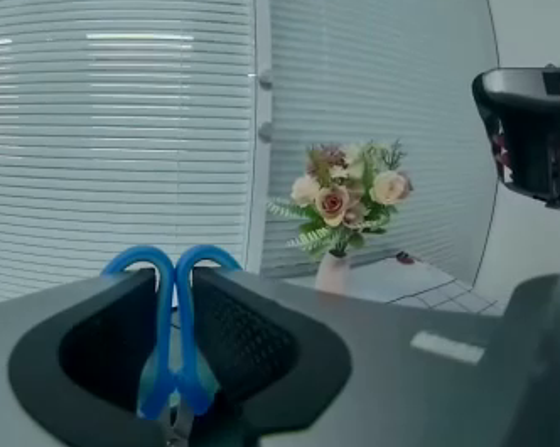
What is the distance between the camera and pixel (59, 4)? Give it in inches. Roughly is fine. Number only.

9

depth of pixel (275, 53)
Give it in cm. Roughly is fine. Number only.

47

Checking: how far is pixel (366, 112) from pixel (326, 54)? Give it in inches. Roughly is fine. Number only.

7

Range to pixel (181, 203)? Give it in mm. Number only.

493

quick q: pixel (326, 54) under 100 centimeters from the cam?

yep

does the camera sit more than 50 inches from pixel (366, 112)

nope

